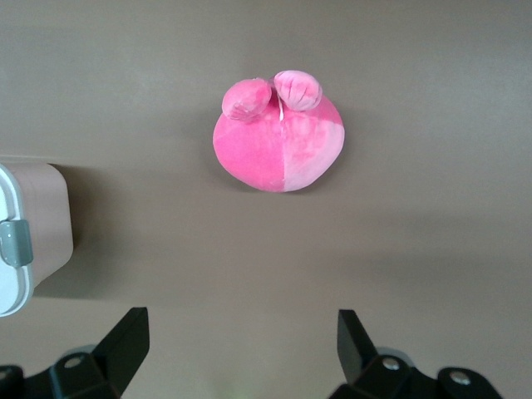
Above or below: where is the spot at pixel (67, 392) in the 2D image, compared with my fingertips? Below.
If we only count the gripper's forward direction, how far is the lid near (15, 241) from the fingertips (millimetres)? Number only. 267
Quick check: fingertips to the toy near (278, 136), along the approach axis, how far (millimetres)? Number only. 243
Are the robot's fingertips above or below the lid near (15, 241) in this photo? Below.
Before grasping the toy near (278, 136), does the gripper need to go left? No.
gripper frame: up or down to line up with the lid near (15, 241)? down
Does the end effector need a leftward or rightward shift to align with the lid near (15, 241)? left
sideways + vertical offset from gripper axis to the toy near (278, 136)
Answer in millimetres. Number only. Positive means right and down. (25, -110)
